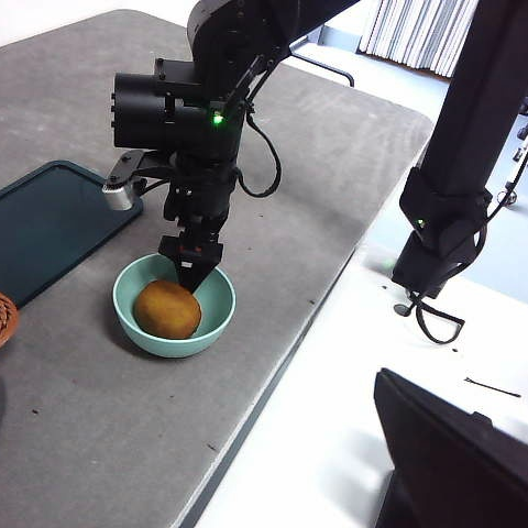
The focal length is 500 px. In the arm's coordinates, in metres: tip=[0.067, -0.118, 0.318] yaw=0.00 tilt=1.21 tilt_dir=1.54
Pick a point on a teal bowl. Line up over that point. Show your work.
Teal bowl: at (124, 325)
Where the gripper would land: below the picture
Gap right in the picture: about -0.046 m
Gap up in the picture: about 0.245 m
Picture right, in the arm's axes = (cos(yaw), sin(yaw)) = (cos(0.00), sin(0.00)) = (1.000, 0.000)
Picture up, in the arm's axes = (-sin(yaw), cos(yaw)) = (0.000, 1.000)
Move = gap right * picture right + gap up * picture up = -0.046 * (1.000, 0.000) + 0.245 * (0.000, 1.000) = (-0.046, 0.245) m
Goal = tip + move = (0.067, -0.118) + (-0.046, 0.245) = (0.021, 0.127) m
Length of the move = sqrt((-0.046)^2 + 0.245^2) = 0.249 m
Already lined up (within 0.02 m)? 0.249 >= 0.02, so no
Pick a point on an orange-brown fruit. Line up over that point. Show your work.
Orange-brown fruit: at (168, 309)
Where the gripper would land: below the picture
Gap right in the picture: about -0.005 m
Gap up in the picture: about 0.265 m
Picture right, in the arm's axes = (cos(yaw), sin(yaw)) = (cos(0.00), sin(0.00)) = (1.000, 0.000)
Picture up, in the arm's axes = (-sin(yaw), cos(yaw)) = (0.000, 1.000)
Move = gap right * picture right + gap up * picture up = -0.005 * (1.000, 0.000) + 0.265 * (0.000, 1.000) = (-0.005, 0.265) m
Goal = tip + move = (0.067, -0.118) + (-0.005, 0.265) = (0.062, 0.147) m
Length of the move = sqrt((-0.005)^2 + 0.265^2) = 0.265 m
Already lined up (within 0.02 m)? 0.265 >= 0.02, so no
